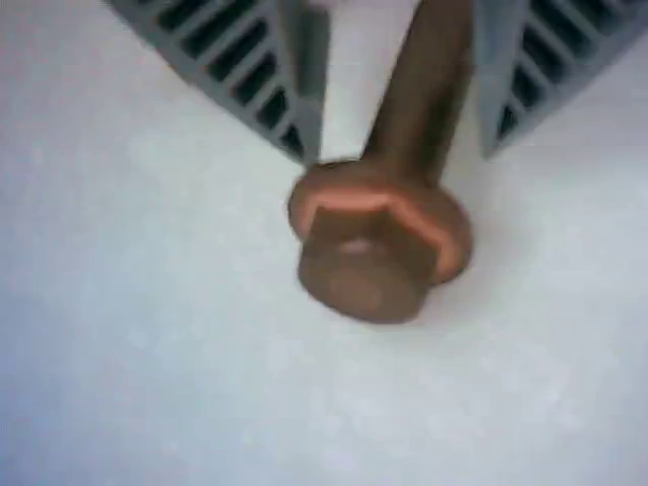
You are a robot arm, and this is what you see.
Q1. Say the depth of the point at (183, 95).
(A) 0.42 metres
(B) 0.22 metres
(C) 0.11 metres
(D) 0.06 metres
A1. (C)

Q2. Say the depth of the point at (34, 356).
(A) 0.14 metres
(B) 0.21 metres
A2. (A)

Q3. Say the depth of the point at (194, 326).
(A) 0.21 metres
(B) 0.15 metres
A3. (B)

